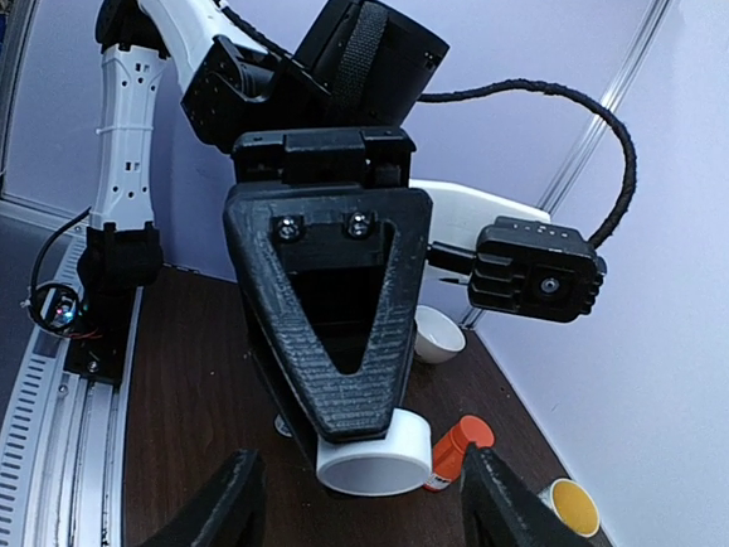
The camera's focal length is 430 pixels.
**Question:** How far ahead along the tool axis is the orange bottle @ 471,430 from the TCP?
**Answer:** 10.8 in forward.

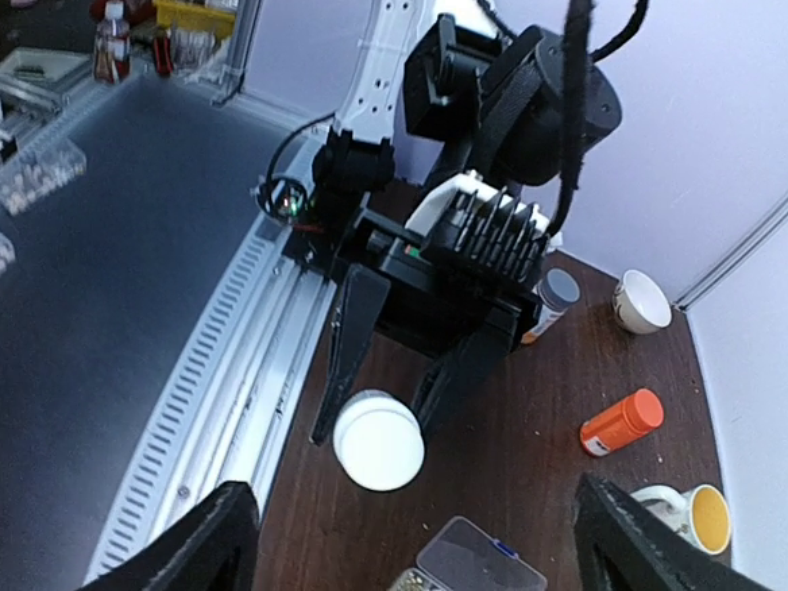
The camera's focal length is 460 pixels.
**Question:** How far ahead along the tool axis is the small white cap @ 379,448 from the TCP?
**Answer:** 1.8 in forward.

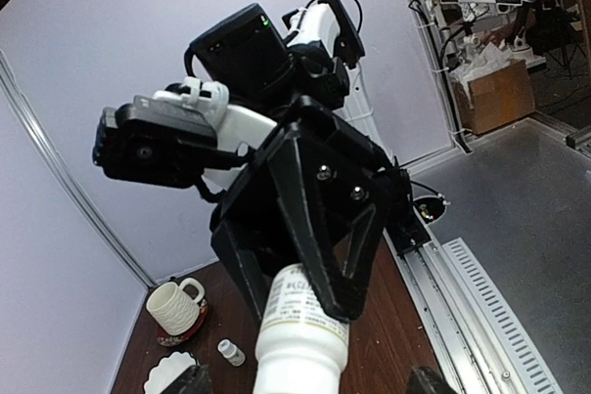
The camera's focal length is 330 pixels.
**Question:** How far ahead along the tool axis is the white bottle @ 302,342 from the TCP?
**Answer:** 0.5 in forward.

